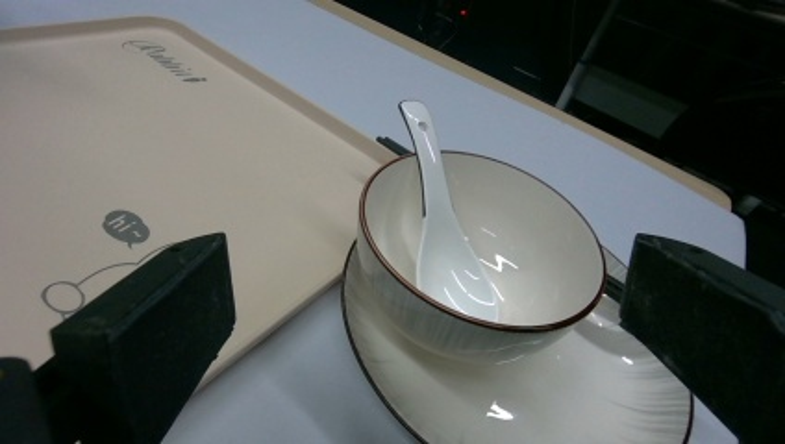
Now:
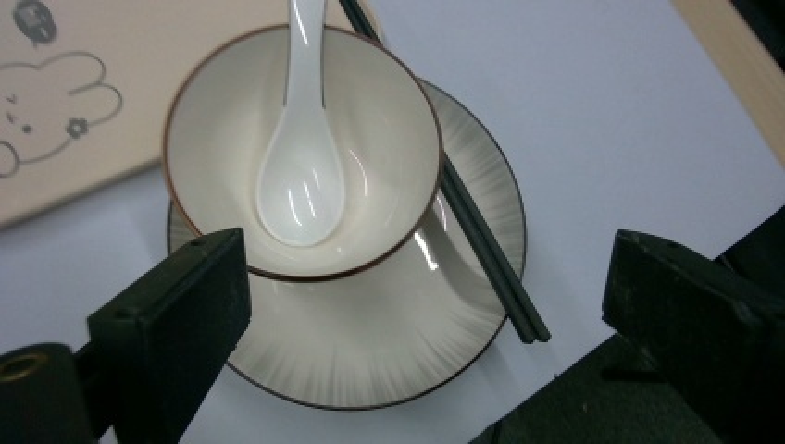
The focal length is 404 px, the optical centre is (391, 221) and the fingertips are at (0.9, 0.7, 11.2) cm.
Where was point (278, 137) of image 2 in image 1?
[424, 242]
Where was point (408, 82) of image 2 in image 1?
[523, 178]
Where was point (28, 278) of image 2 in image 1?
out of view
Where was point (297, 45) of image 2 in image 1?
[426, 165]
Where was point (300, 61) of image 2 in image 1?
[431, 177]
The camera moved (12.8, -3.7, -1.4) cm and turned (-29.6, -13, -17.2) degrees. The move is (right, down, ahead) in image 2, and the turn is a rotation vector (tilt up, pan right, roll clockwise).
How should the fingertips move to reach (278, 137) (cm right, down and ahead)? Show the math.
In image 1: (424, 242)
Lens distortion: small
With the camera's turn undone = (424, 242) rotated by (29.6, 13, 17.2) degrees = (556, 43)
Shift in x = 556 - 278 = 278 px
Pixels from centre = 556 - 391 = 165 px
Depth = (focal length · move right - pixels from centre · move ahead) / shift = (404 · 12.8 - 165 · (-1.4)) / 278 = (5171.2 - (-231)) / 278 = 5402.2 / 278 = 19.4 cm
Right of the camera = (x - centre x) · depth / focal length = (278 - 391) · 19.4 / 404 = -5.4 cm
Down from the camera = (y - centre y) · depth / focal length = (137 - 221) · 19.4 / 404 = -4.0 cm
From the fingertips = (right, down, depth) - fingertips = (-5.4, -4.0, 19.4) - (0.9, 0.7, 11.2) = (-6.3, -4.7, 8.2) cm
Between the fingers? no
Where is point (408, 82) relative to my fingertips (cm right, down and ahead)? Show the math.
In image 1: (523, 178)
Lens distortion: small
With the camera's turn undone = (523, 178) rotated by (29.6, 13, 17.2) degrees = (724, -10)
Shift in x = 724 - 408 = 316 px
Pixels from centre = 724 - 391 = 333 px
Depth = (focal length · move right - pixels from centre · move ahead) / shift = (404 · 12.8 - 333 · (-1.4)) / 316 = (5171.2 - (-466.2)) / 316 = 5637.4 / 316 = 17.8 cm
Right of the camera = (x - centre x) · depth / focal length = (408 - 391) · 17.8 / 404 = 0.7 cm
Down from the camera = (y - centre y) · depth / focal length = (82 - 221) · 17.8 / 404 = -6.1 cm
From the fingertips = (right, down, depth) - fingertips = (0.7, -6.1, 17.8) - (0.9, 0.7, 11.2) = (-0.2, -6.8, 6.6) cm
Between the fingers? no
